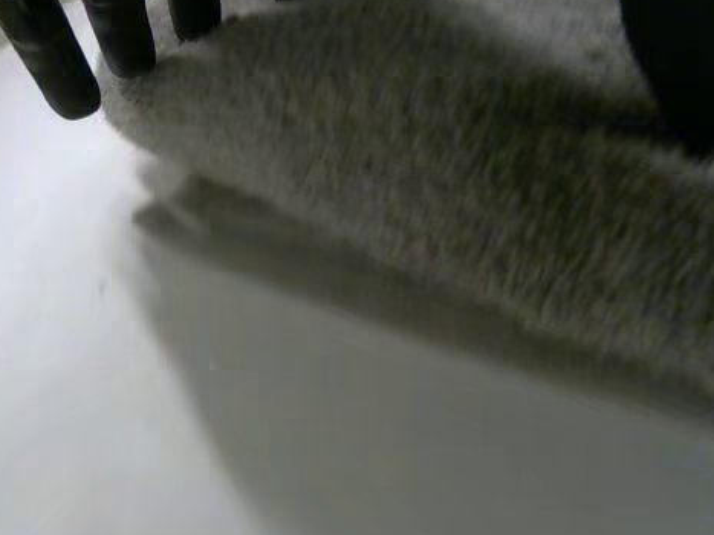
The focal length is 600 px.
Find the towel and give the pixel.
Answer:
(476, 173)

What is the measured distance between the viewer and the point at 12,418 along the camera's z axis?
6.32 inches

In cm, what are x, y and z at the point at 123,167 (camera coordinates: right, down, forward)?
(-9.8, -4.2, 24.4)

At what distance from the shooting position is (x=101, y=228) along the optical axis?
21.5 centimetres

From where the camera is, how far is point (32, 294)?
20.1 centimetres

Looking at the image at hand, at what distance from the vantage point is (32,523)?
0.435 ft

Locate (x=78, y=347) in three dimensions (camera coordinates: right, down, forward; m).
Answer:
(-0.082, 0.024, 0.172)

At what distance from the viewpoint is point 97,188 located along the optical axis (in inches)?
9.42

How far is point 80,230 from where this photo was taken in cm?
22.0

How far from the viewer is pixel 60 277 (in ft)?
0.663

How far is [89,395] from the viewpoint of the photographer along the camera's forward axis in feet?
0.513
